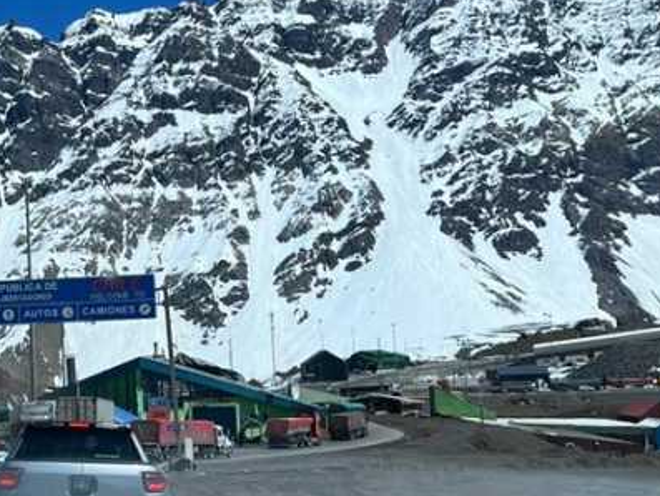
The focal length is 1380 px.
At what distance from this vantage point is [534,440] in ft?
211

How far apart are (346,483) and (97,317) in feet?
66.6

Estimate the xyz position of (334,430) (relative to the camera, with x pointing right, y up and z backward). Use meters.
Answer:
(0.24, -10.22, -78.19)

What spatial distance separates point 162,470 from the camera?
48.6ft

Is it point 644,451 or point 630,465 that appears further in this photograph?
point 644,451

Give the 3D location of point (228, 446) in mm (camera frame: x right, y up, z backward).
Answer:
(-4834, -9493, -65942)

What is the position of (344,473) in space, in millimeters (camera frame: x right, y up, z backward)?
(451, -7145, -44217)

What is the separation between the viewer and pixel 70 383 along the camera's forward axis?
234ft

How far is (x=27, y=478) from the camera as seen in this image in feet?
44.1

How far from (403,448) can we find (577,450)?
8638mm

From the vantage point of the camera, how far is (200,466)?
5261cm

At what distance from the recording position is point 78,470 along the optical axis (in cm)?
1349

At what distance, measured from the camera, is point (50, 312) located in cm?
5456

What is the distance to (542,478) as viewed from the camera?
39.7 metres

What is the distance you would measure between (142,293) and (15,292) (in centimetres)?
515

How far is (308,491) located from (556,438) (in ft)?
112

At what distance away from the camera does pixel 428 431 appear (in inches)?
3142

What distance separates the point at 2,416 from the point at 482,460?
17.8 metres

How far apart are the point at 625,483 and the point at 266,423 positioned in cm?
4320
